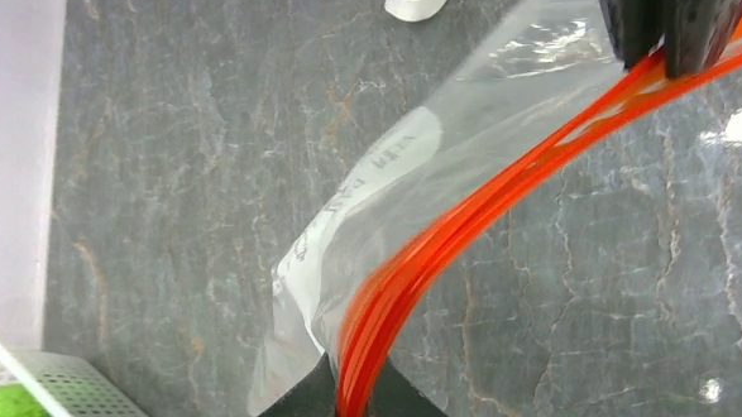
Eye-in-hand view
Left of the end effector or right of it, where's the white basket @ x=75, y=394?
left
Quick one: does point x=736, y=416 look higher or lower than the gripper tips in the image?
lower
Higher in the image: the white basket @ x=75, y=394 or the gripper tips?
the gripper tips
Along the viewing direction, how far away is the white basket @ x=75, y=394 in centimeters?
45.0 centimeters
